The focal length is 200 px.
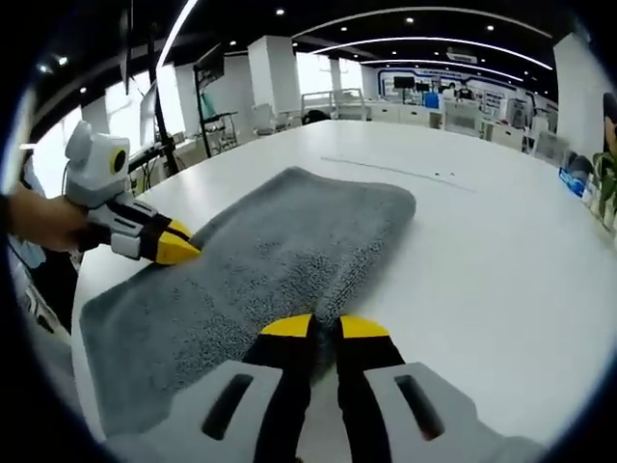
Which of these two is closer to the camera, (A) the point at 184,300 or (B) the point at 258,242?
(A) the point at 184,300

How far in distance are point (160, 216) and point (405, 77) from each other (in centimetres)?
618.8

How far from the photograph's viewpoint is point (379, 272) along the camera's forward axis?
15.5 cm

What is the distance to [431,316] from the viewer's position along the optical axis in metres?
0.115

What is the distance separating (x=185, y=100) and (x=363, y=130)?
4.627 m

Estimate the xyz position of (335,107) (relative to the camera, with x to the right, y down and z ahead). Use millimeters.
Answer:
(236, -1667, 2559)

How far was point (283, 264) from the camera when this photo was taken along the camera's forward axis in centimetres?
15.0

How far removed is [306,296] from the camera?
4.94 inches

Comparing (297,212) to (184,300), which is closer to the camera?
(184,300)

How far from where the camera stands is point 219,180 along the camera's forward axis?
38.9 cm

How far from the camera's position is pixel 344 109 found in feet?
8.443

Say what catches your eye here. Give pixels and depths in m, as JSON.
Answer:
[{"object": "towel", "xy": [280, 250], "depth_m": 0.164}, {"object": "thin strip", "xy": [395, 173], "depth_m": 0.316}]

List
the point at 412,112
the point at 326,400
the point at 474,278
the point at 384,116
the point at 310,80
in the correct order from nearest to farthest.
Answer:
the point at 326,400
the point at 474,278
the point at 412,112
the point at 384,116
the point at 310,80

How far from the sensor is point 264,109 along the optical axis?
9.872 feet

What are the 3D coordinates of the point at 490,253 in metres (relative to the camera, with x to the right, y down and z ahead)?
(0.167, 0.027, 0.147)

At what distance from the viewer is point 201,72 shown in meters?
1.276

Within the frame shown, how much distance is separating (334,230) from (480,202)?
0.222m

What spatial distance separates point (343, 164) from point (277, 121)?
142.80 inches
